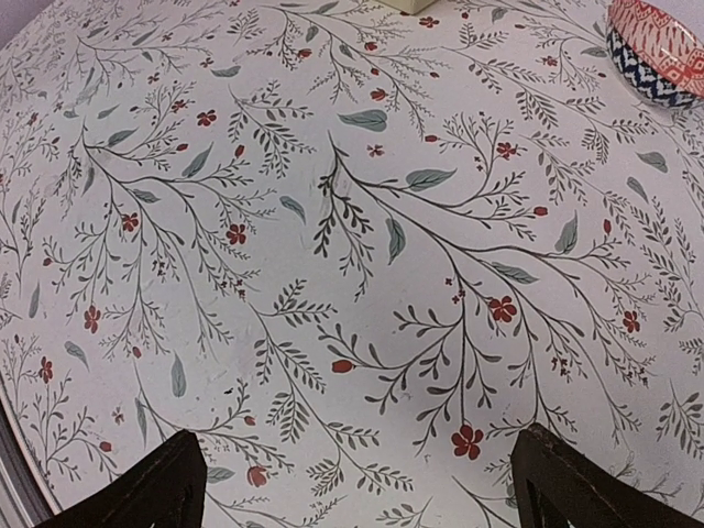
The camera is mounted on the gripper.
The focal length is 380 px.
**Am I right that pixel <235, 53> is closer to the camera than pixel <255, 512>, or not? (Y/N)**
N

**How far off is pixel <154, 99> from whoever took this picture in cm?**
27.0cm

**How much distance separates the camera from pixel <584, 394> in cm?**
17.8cm

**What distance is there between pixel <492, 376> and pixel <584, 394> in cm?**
6.0cm

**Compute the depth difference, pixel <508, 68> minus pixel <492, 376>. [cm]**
6.4cm

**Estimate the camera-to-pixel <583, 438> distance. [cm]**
17.0cm

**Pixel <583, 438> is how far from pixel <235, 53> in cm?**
37.9cm

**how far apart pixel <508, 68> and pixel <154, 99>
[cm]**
29.3cm

